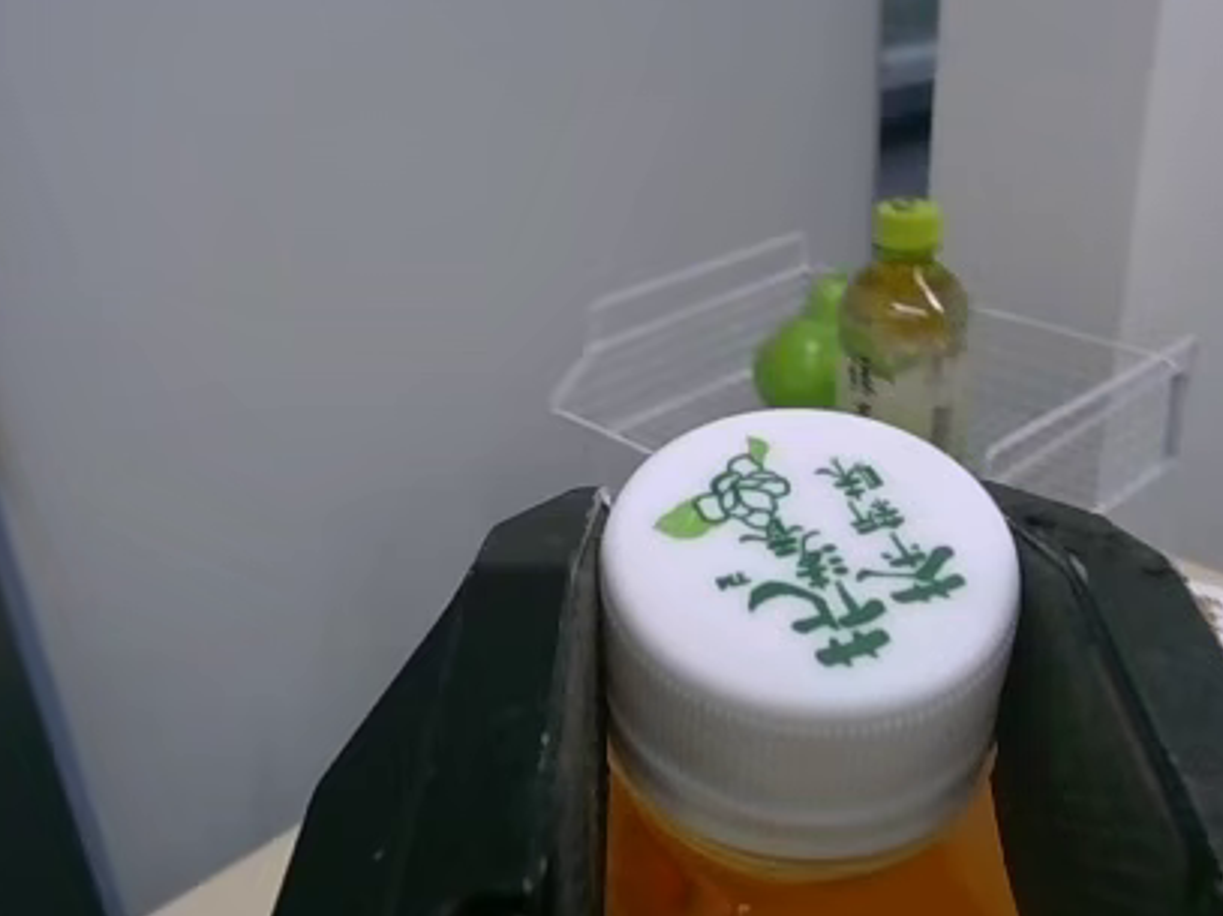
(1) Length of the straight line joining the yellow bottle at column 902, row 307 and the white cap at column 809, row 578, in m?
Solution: 0.465
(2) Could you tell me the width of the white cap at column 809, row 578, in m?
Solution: 0.028
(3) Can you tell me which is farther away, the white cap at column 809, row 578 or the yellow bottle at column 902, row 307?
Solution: yellow bottle
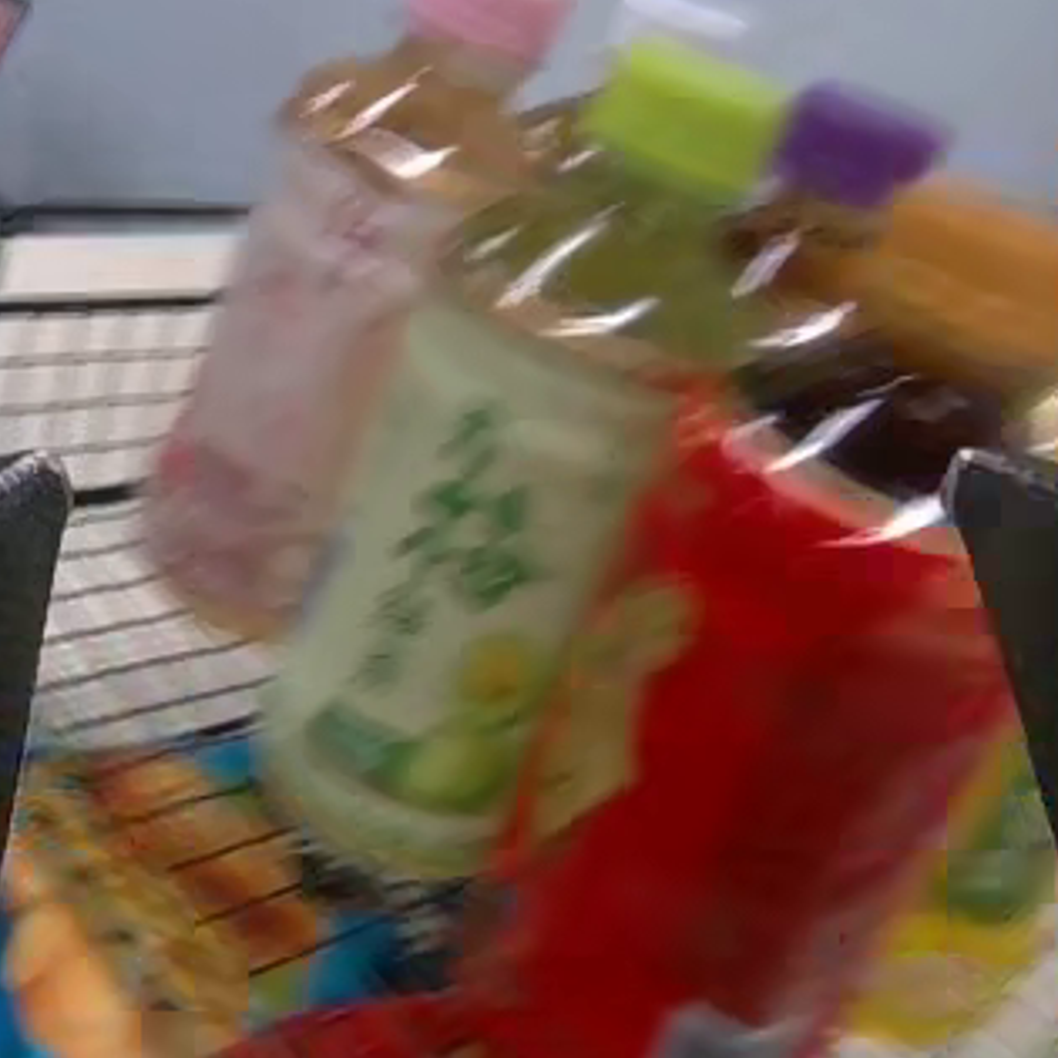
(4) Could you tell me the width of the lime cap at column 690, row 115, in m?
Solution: 0.027
